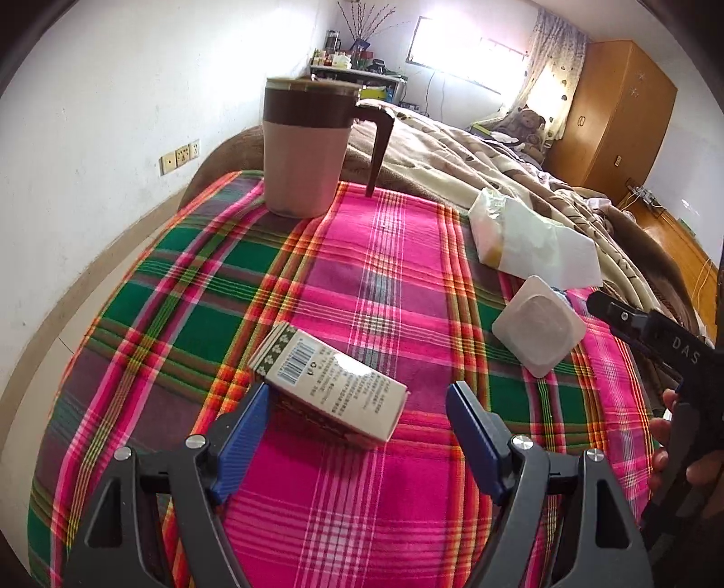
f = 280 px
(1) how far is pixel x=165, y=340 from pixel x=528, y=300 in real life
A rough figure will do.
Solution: approx. 10 in
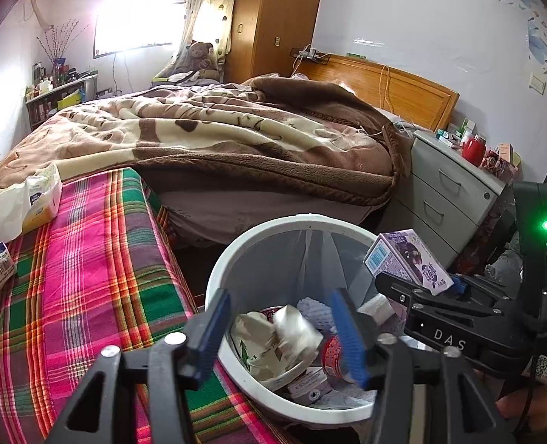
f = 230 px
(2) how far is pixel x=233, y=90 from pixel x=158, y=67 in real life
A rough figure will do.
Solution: approx. 60 in
